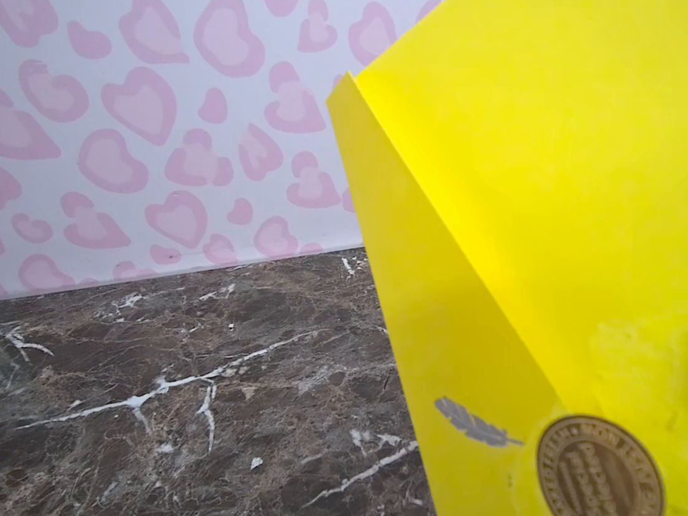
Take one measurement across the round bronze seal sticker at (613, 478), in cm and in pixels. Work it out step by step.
Physical span ~ 2.1 cm
Endpoints: (549, 505), (653, 462)
Apparent span = sqrt((653 - 549)**2 + (505 - 462)**2) = 113 px
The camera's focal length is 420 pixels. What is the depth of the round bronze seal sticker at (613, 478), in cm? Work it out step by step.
Depth = focal length * physical span / apparent span = 420 * 2.1 / 113 = 7.8 cm
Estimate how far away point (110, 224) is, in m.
0.519
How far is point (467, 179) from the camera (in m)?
0.088
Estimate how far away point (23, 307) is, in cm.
49.5
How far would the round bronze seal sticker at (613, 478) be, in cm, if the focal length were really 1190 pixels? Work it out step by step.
Depth = focal length * physical span / apparent span = 1190 * 2.1 / 113 = 22.1 cm
